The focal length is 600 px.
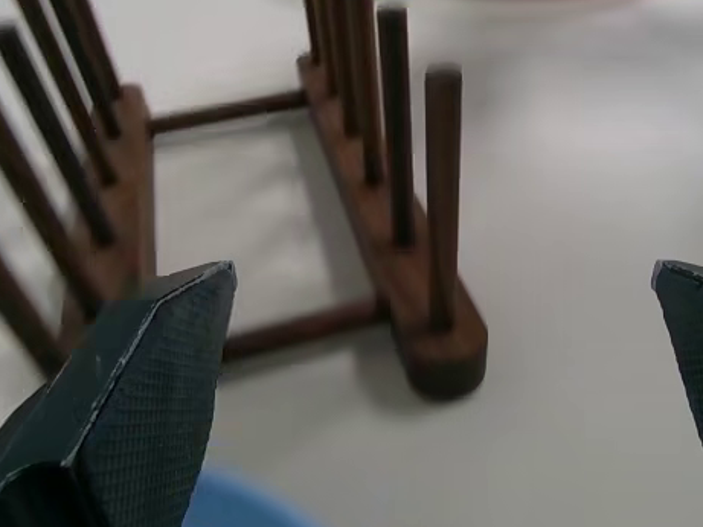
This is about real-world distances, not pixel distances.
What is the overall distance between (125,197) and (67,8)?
0.074 m

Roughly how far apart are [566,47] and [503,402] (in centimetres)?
24.5

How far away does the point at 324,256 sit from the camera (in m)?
0.220

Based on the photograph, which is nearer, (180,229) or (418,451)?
(418,451)

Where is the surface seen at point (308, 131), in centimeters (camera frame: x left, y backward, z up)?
(2.0, -28.4, 6.3)

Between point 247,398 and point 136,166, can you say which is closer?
point 247,398

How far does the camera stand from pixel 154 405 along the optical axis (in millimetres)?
74

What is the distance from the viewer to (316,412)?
0.563 feet

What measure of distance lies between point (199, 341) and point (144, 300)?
0.51 inches

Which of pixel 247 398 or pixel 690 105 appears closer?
pixel 247 398

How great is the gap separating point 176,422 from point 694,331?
0.076 meters

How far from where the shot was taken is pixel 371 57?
189 millimetres

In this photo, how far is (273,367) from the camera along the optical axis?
0.606 ft

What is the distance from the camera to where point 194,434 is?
0.086 m

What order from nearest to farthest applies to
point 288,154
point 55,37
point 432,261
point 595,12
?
point 432,261, point 55,37, point 288,154, point 595,12

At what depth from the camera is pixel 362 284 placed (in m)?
0.207

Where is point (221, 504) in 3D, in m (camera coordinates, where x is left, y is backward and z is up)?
(0.027, -0.130, -0.051)

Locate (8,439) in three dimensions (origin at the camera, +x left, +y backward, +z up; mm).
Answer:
(34, -62, -17)

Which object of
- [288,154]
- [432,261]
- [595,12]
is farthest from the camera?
[595,12]

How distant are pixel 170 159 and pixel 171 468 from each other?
0.720ft

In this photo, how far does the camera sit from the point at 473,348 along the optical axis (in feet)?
0.528

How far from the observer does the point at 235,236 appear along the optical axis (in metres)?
0.233

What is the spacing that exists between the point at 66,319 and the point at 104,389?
0.130 meters
